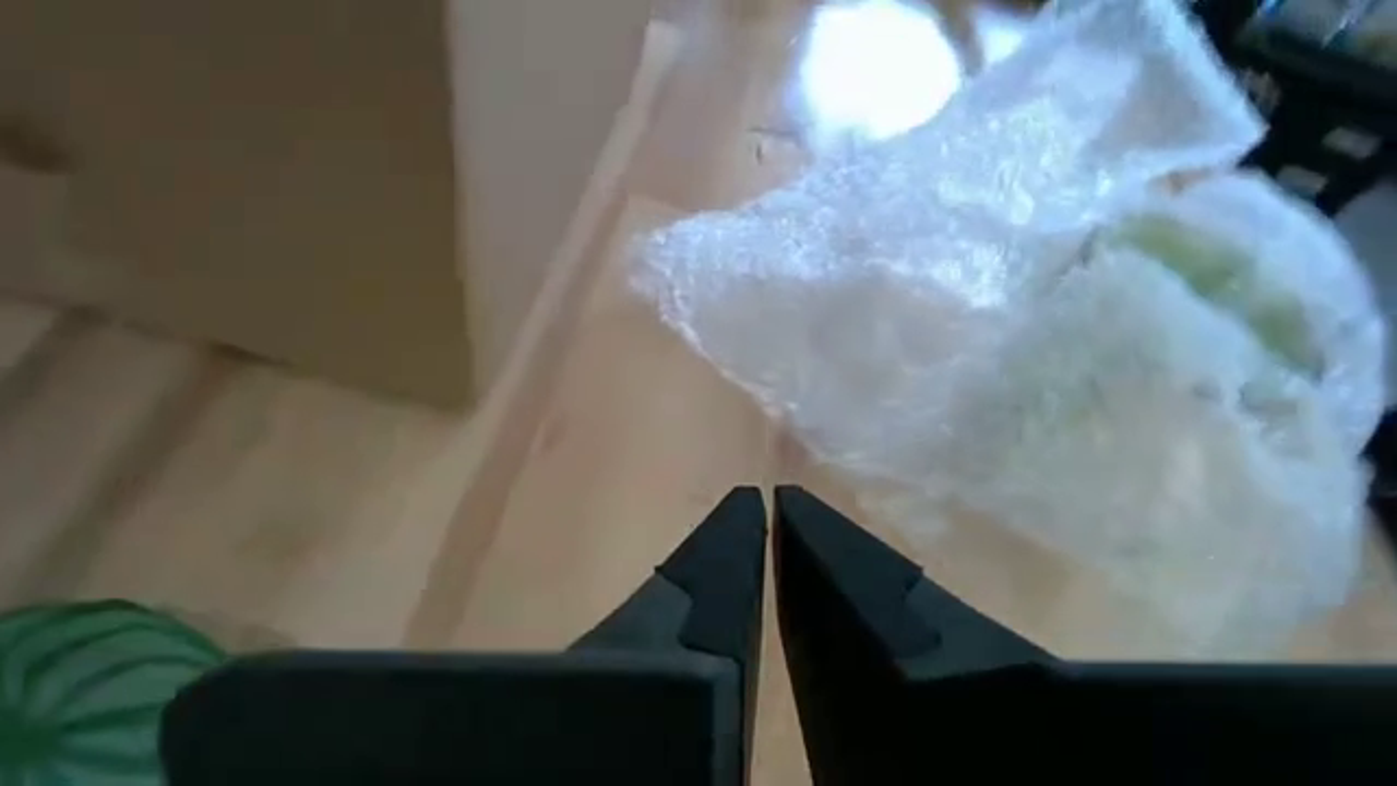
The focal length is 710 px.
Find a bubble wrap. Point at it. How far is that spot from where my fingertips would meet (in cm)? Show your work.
Where the fingertips would meet: pixel (770, 525), depth ~ 11.0 cm
Bubble wrap: pixel (1031, 330), depth ~ 21.8 cm
Ahead = object depth - fingertip depth = 21.8 - 11.0 = 10.8 cm
Right of the fingertips ~ 9.1 cm
Down from the fingertips ~ -4.1 cm
Distance = sqrt(ahead**2 + right**2 + down**2) = sqrt(10.8**2 + 9.1**2 + (-4.1)**2) = 14.7 cm
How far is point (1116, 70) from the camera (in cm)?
30.3
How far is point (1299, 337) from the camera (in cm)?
24.1
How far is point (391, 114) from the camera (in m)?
0.165
